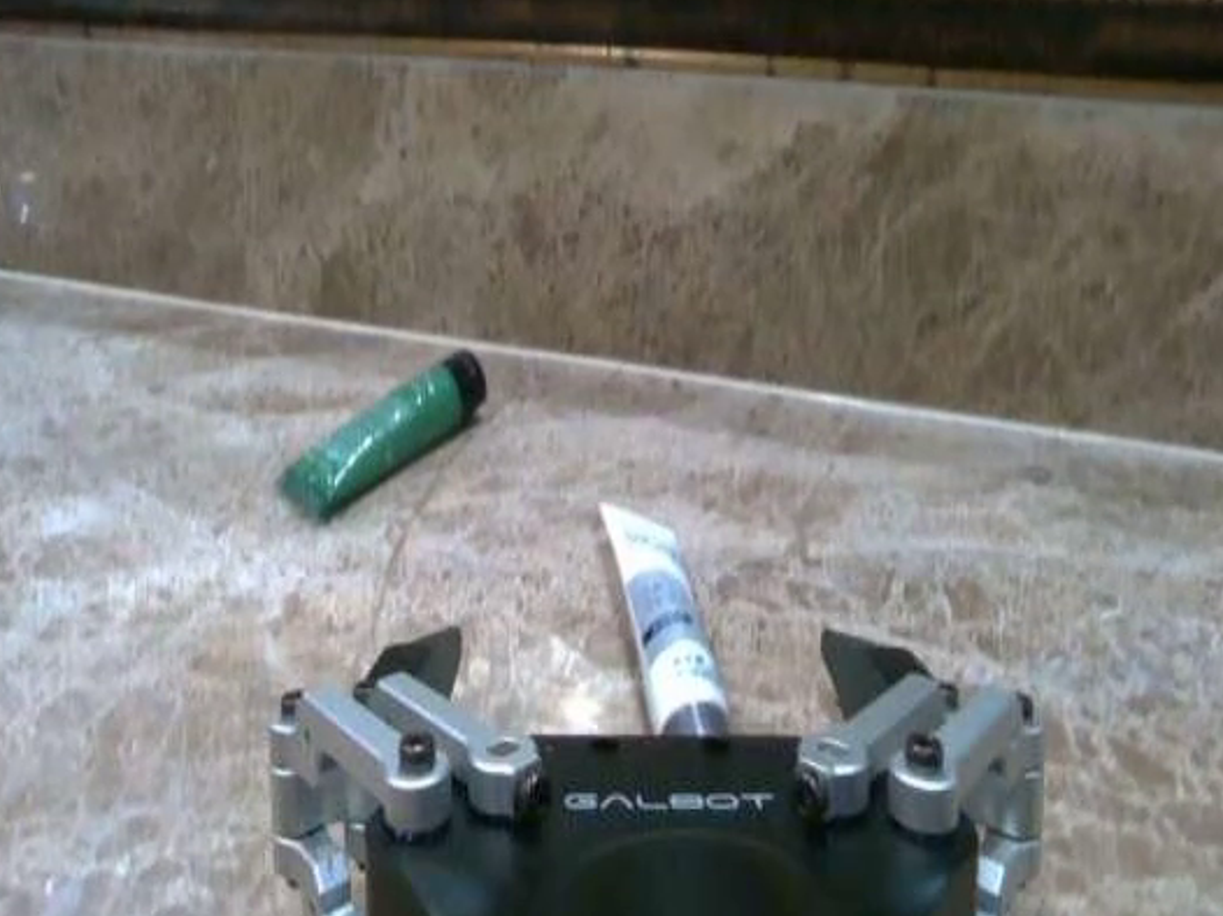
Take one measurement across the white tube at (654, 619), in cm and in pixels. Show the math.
Physical size ≈ 2.2 cm
Opposite edges: (630, 625), (698, 609)
Apparent size = √((698 − 630)² + (625 − 609)²) = 70 px
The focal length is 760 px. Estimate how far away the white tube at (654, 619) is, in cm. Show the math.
Distance from the camera = focal length × physical size ÷ apparent size = 760 × 2.2 ÷ 70 = 23.9 cm
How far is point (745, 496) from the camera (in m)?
0.33
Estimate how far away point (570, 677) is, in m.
0.25
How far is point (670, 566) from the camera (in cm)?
26.9
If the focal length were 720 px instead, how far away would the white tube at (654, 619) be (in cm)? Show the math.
Distance from the camera = focal length × physical size ÷ apparent size = 720 × 2.2 ÷ 70 = 22.6 cm
